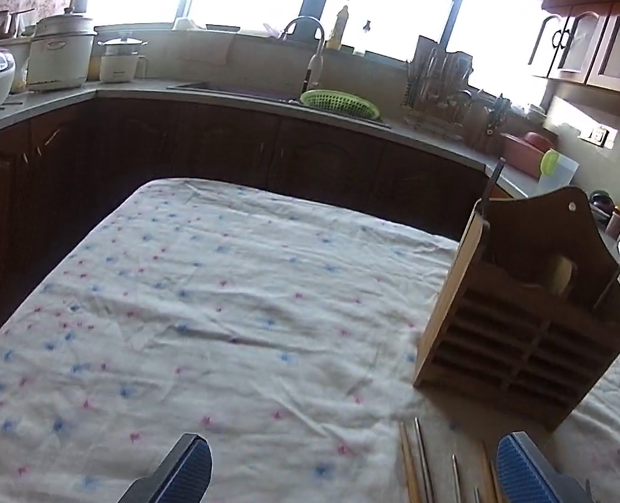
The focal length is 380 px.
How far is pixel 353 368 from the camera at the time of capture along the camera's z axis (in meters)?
0.280

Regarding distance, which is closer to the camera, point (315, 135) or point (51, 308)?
point (51, 308)

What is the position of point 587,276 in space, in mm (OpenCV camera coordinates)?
(222, 9, 251)

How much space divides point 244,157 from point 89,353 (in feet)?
3.602

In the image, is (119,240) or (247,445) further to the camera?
(119,240)

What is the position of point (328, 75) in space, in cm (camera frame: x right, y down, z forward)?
(6.0, -78.5, 157.8)

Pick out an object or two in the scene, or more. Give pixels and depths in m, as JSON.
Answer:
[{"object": "wooden utensil holder", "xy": [523, 316], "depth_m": 0.229}, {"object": "white floral cloth", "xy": [199, 328], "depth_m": 0.284}]

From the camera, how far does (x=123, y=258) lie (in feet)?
1.148

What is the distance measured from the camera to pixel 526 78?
1648 millimetres

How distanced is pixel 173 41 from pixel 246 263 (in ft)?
5.446

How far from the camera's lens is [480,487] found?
0.197 meters

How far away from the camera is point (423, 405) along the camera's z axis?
0.852 ft

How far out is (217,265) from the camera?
0.370 metres

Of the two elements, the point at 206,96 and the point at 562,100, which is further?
the point at 562,100

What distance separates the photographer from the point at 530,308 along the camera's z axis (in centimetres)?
22.4

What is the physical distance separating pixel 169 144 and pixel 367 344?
1170 millimetres

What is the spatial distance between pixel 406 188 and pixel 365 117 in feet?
0.971

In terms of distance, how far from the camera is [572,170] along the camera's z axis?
1.143 meters
